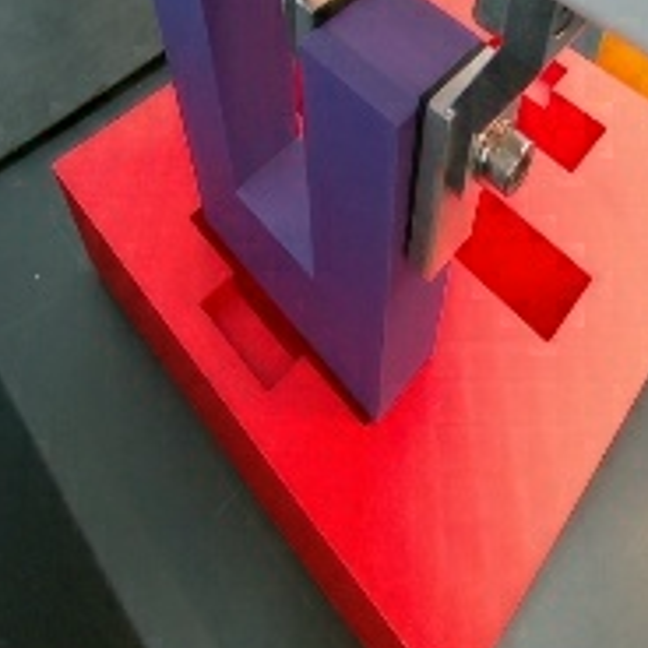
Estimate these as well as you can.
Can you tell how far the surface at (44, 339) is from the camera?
10.8 inches
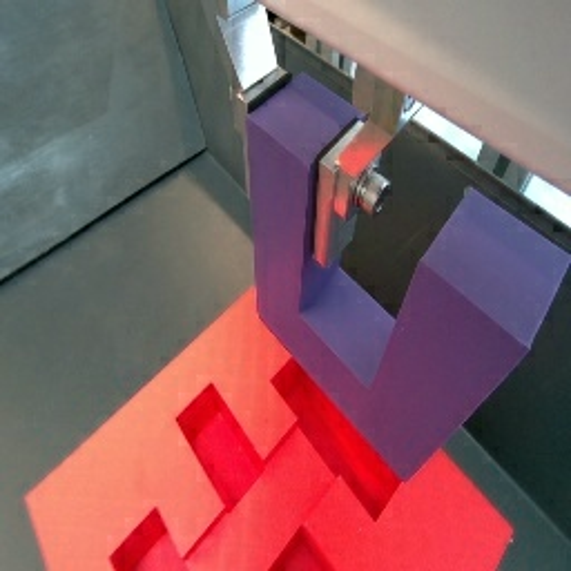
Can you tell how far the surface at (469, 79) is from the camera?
2.5 inches
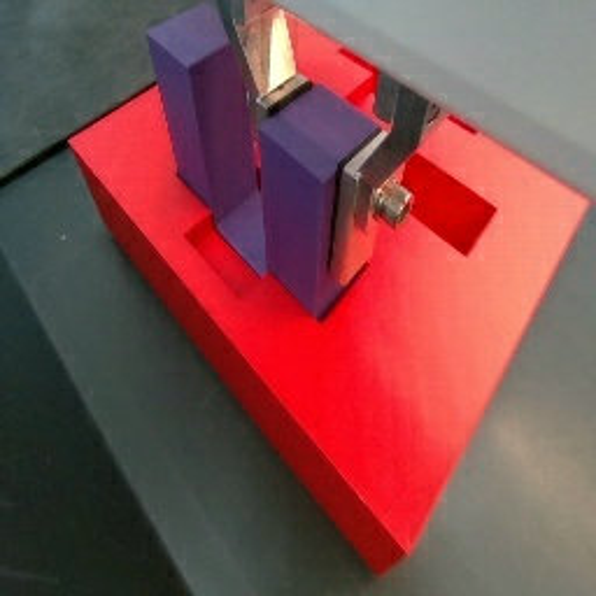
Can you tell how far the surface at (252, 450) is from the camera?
7.1 inches
